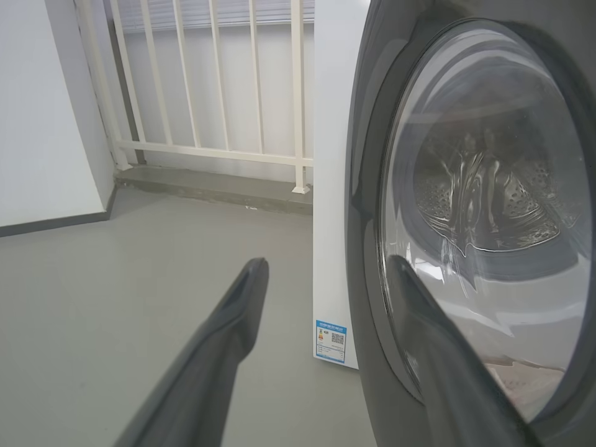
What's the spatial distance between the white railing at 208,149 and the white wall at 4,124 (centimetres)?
Just about 82.7 centimetres.

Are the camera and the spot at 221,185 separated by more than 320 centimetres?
No

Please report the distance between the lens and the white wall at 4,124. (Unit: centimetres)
Looks like 132.2 centimetres.

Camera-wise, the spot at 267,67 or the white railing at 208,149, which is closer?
That's the spot at 267,67.

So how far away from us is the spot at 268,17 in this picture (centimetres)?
I'd estimate 132.6 centimetres.

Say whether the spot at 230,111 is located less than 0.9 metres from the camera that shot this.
No

